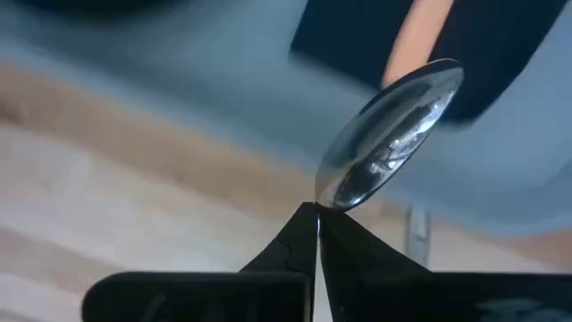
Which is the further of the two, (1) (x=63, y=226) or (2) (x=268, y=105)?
(1) (x=63, y=226)

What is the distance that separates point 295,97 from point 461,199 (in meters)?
0.121

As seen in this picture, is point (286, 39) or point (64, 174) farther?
point (64, 174)

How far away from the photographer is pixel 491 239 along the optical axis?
0.205 m

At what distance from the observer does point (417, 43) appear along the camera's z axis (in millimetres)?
153

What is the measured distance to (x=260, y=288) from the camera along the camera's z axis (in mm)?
35

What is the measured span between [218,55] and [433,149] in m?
0.144

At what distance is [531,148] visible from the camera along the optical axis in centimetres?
17.8

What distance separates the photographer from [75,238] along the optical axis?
0.225 meters

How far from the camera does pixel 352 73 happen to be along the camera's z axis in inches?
6.56

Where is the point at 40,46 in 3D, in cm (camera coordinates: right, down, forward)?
(-13.4, -6.2, 15.6)

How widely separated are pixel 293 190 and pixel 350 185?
0.101 meters

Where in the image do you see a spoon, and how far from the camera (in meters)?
(389, 134), 0.098 meters

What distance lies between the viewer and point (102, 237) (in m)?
0.224

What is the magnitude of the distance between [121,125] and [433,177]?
20.5 centimetres

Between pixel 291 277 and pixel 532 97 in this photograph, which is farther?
pixel 532 97

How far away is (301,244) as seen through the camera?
0.071 metres

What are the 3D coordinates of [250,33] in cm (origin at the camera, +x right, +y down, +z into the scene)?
(-2.1, -7.4, 16.6)
